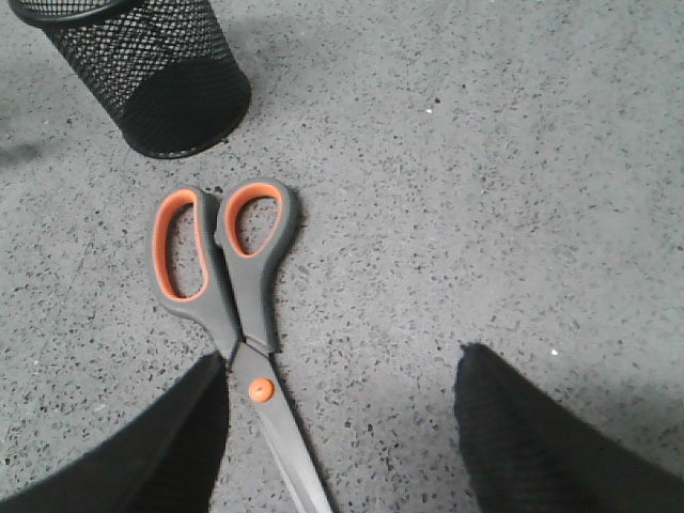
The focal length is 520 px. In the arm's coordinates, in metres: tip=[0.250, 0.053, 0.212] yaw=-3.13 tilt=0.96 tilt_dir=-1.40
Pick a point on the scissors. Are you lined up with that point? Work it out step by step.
Scissors: pixel (231, 305)
Going straight down, the gripper lands at: (410, 469)
Error right in the image ≈ -0.073 m
Error up in the image ≈ 0.074 m
Image right, in the arm's axes = (cos(yaw), sin(yaw)) = (cos(-3.13), sin(-3.13)) = (-1.000, -0.012)
Image up, in the arm's axes = (-sin(yaw), cos(yaw)) = (0.012, -1.000)
Move = error right · image right + error up · image up = -0.073 · (-1.000, -0.012) + 0.074 · (0.012, -1.000) = (0.074, -0.073) m
Goal = tip + move = (0.250, 0.053) + (0.074, -0.073) = (0.324, -0.020) m
Distance to move = √(0.074² + (-0.073)²) = 0.104 m
Lined up (within 0.02 m)? 0.104 ≥ 0.02, so no
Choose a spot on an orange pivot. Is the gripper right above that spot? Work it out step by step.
Orange pivot: pixel (262, 389)
Going straight down, the gripper lands at: (410, 469)
Error right in the image ≈ -0.057 m
Error up in the image ≈ 0.034 m
Image right, in the arm's axes = (cos(yaw), sin(yaw)) = (cos(-3.13), sin(-3.13)) = (-1.000, -0.012)
Image up, in the arm's axes = (-sin(yaw), cos(yaw)) = (0.012, -1.000)
Move = error right · image right + error up · image up = -0.057 · (-1.000, -0.012) + 0.034 · (0.012, -1.000) = (0.057, -0.033) m
Goal = tip + move = (0.250, 0.053) + (0.057, -0.033) = (0.307, 0.020) m
Distance to move = √(0.057² + (-0.033)²) = 0.066 m
Lined up (within 0.02 m)? 0.066 ≥ 0.02, so no
